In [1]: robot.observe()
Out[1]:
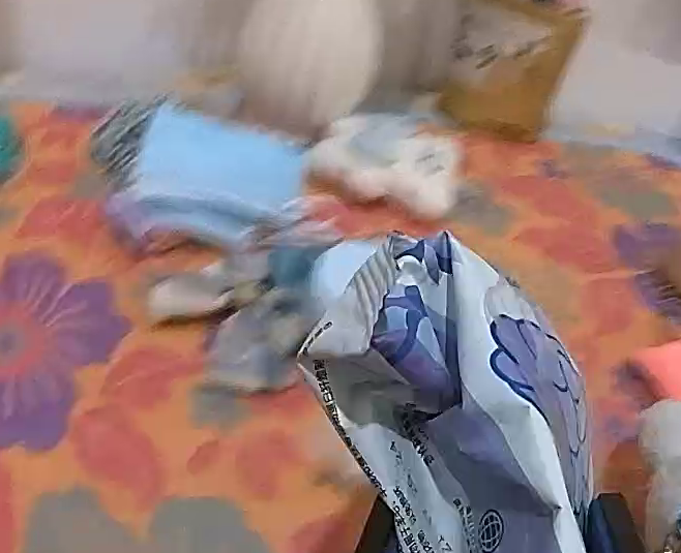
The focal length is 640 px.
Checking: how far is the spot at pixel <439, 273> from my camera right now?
approx. 9.9 cm

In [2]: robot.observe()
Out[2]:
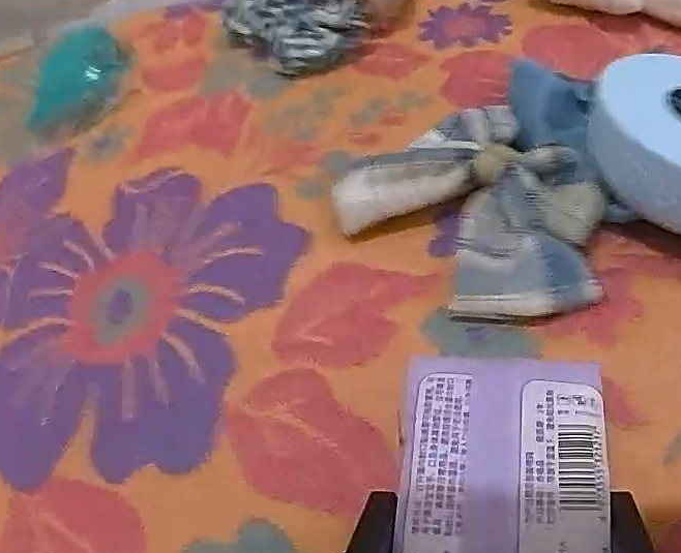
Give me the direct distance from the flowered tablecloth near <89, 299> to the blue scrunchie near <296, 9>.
approx. 13.7 cm

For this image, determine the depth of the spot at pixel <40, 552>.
approx. 13.1 cm

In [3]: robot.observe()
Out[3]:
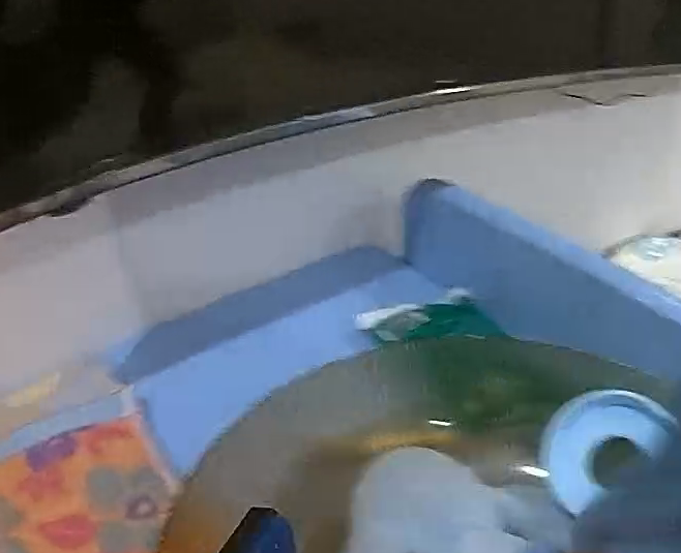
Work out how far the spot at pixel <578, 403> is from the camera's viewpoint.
approx. 31.5 cm

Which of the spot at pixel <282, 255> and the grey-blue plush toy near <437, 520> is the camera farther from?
the spot at pixel <282, 255>

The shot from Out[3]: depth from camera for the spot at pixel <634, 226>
approx. 82.5 cm

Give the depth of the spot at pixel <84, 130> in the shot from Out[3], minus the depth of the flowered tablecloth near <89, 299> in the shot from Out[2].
12.4 cm

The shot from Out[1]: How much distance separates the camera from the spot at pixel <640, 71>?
approx. 56.8 cm

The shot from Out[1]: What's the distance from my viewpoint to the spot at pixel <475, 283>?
approx. 9.8 cm

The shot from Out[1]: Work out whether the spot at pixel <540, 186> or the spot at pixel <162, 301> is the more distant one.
the spot at pixel <540, 186>

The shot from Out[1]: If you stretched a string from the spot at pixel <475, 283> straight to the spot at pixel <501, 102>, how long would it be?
approx. 40.4 cm

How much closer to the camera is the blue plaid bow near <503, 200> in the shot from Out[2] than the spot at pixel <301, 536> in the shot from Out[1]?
5.2 cm

